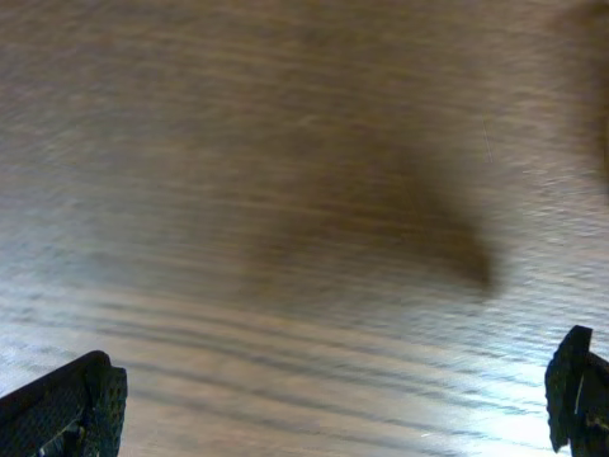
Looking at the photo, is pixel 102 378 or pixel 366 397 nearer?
pixel 102 378

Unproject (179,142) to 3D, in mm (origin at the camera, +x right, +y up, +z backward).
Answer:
(-33, 23, -111)

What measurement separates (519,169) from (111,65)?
11.0 centimetres

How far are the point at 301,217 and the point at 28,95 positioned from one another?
8.0cm

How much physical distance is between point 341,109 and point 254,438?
0.341 feet

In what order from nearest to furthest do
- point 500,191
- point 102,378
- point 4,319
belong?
point 102,378
point 500,191
point 4,319

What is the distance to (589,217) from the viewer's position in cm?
10.7

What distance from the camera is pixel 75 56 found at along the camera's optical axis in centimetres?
10.8

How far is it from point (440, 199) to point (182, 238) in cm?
7.2

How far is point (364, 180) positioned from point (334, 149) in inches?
0.46

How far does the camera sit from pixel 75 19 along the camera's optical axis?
106 millimetres

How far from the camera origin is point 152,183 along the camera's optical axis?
0.115 metres

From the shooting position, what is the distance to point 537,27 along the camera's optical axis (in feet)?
0.320

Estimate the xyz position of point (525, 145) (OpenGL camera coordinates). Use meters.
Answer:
(0.057, 0.021, -0.104)

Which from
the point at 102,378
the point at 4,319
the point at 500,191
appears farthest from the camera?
the point at 4,319

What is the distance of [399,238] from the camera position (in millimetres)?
112

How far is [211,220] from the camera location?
116mm

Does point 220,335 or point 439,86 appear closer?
point 439,86

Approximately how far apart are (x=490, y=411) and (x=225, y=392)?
8.1 cm

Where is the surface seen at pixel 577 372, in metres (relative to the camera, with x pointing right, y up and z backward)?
(0.056, -0.029, -0.082)

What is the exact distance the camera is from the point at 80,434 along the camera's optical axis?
3.28 inches

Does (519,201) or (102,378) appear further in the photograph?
(519,201)

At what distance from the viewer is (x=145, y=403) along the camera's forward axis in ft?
0.430
